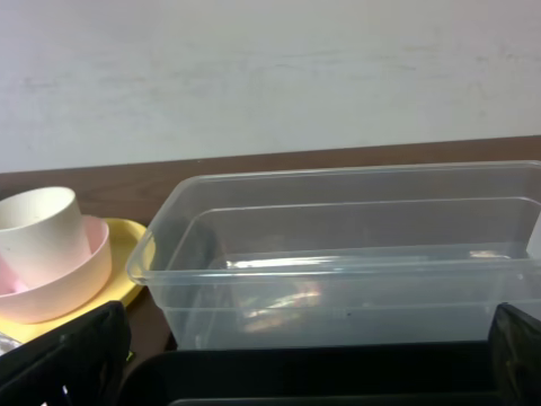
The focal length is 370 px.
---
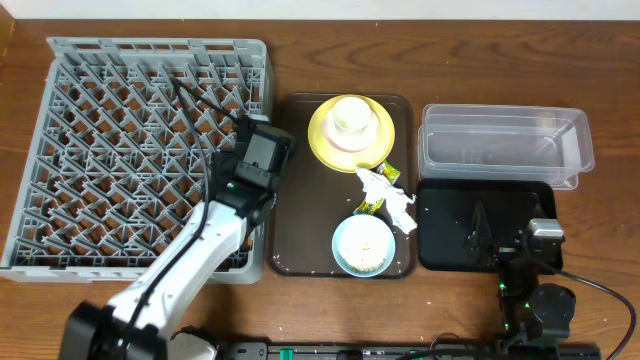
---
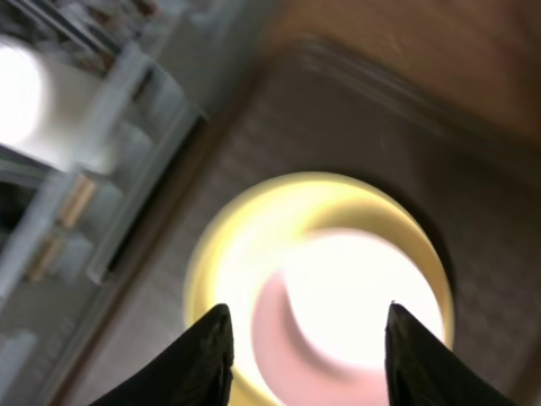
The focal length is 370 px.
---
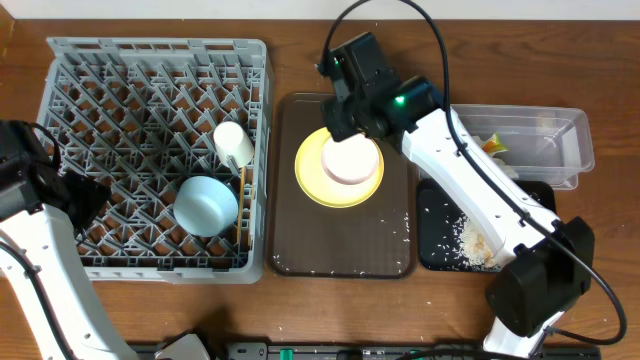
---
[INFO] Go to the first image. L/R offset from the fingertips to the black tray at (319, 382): right: 9 mm
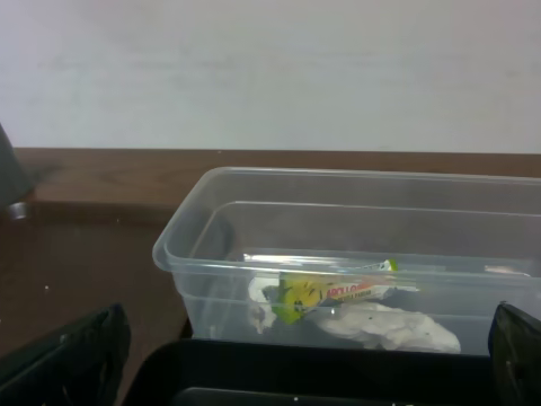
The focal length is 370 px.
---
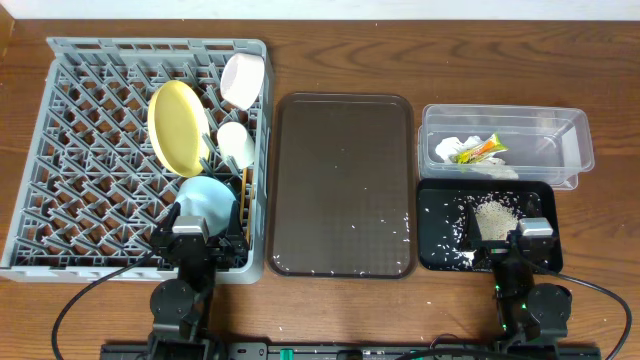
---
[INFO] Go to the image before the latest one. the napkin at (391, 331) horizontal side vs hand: right
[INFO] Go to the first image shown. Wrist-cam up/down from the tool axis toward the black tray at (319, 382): down
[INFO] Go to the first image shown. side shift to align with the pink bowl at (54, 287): left: 208 mm
